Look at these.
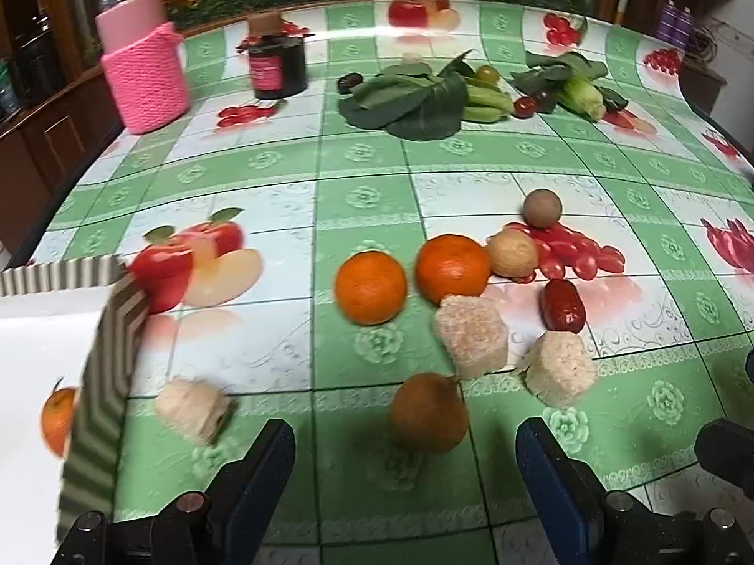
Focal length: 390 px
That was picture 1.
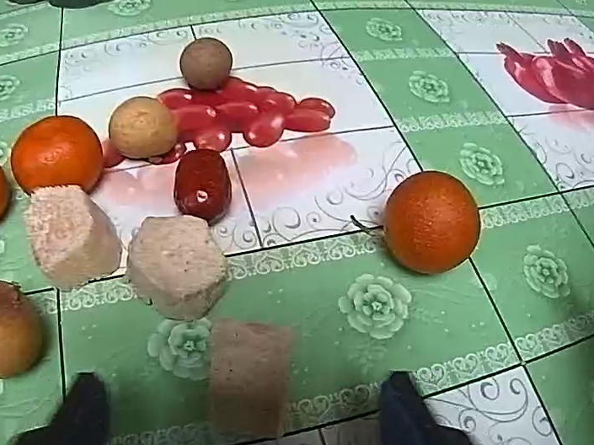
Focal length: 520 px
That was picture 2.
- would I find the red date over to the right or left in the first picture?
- right
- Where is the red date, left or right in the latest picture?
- left
